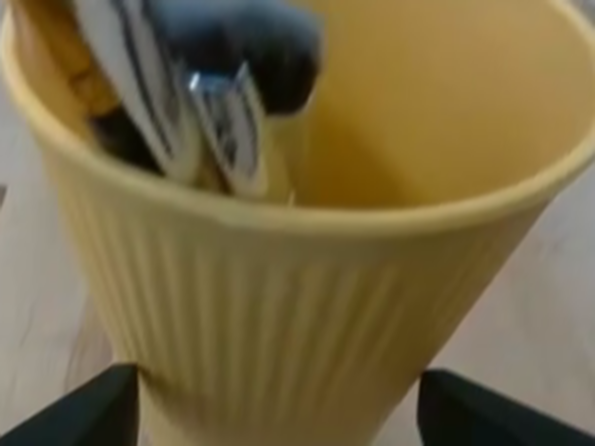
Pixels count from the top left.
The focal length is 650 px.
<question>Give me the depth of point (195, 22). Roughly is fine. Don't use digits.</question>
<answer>Eighty-two millimetres</answer>
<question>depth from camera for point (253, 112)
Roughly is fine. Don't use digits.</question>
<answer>Eighty-one millimetres</answer>
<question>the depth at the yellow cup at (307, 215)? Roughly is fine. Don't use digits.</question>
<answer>Sixty-six millimetres</answer>
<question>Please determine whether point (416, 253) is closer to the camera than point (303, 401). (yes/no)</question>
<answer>Yes</answer>
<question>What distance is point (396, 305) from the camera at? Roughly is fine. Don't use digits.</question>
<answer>Seventy-nine millimetres</answer>
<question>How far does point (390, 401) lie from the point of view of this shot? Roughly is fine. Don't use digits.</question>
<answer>One hundred eight millimetres</answer>
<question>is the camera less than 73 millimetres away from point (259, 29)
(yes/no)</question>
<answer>No</answer>
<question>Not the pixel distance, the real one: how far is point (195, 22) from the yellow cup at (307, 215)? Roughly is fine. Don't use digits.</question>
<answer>Thirty-two millimetres</answer>
